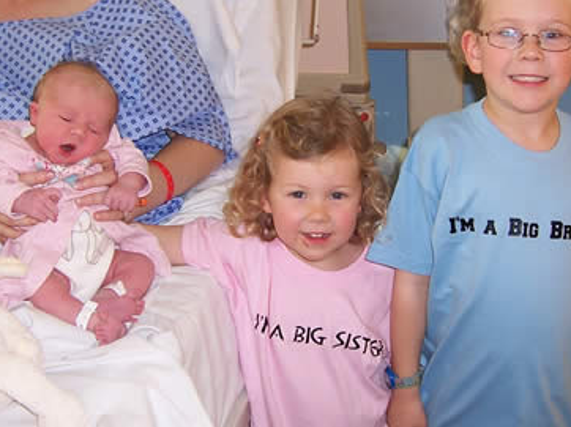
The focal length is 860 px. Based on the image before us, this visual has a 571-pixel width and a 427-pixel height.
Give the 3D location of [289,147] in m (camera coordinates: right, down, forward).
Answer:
(0.01, -0.10, 1.25)

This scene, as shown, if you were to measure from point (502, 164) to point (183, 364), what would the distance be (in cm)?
51

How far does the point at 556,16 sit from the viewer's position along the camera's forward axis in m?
1.15

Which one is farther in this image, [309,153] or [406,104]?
[406,104]

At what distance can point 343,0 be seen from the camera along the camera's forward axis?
6.75 feet

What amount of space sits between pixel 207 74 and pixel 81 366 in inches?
28.4

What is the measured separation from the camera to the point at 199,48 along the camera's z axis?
1.79 meters

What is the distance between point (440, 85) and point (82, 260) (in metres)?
1.56

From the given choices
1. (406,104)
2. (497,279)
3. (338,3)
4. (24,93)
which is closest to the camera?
(497,279)

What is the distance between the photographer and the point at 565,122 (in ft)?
4.08

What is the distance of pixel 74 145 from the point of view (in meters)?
1.33

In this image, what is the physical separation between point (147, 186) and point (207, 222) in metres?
0.12

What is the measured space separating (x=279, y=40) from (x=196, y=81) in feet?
0.91

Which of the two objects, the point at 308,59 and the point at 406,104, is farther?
the point at 406,104

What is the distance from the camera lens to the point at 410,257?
1.24m

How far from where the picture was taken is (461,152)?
47.5 inches

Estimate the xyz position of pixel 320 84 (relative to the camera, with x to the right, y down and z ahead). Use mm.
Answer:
(88, -321, 2117)

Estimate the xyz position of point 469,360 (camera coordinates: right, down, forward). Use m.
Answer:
(0.27, 0.21, 1.26)

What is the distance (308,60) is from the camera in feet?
7.01

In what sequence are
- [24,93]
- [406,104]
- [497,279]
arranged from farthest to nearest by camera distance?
[406,104]
[24,93]
[497,279]

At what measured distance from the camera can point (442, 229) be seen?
4.00ft

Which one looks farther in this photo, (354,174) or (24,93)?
(24,93)

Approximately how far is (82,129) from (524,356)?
74cm
